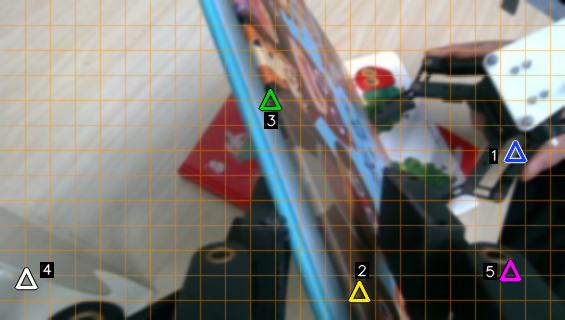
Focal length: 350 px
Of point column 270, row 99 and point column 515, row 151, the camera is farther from point column 515, row 151.
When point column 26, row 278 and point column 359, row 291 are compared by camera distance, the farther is point column 26, row 278.
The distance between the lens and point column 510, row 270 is 61 mm.
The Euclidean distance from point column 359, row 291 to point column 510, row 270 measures 30 mm.
